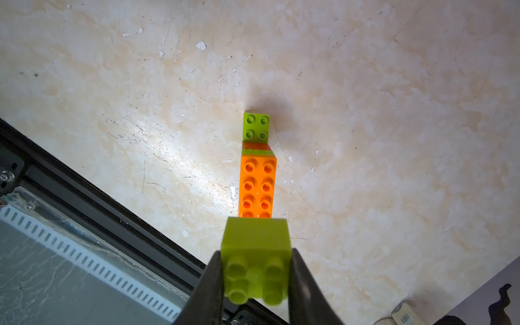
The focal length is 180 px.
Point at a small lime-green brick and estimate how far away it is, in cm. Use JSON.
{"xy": [255, 249], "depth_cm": 8.3}
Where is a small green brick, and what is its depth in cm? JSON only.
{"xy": [255, 132], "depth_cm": 22.1}
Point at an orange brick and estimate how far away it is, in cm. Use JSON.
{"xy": [257, 166], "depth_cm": 16.3}
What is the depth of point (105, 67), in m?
0.250
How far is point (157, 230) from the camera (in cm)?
31.2
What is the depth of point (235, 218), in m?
0.097
